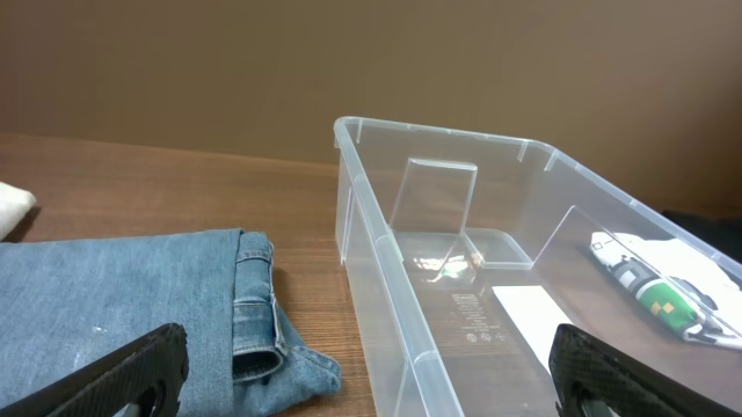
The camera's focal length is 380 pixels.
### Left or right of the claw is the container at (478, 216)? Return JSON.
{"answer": "right"}

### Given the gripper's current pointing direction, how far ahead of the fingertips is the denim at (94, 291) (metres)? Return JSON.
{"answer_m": 0.137}

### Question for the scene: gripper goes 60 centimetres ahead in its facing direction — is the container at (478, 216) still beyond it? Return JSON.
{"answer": false}

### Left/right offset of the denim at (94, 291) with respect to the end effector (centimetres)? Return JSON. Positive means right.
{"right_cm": -19.4}

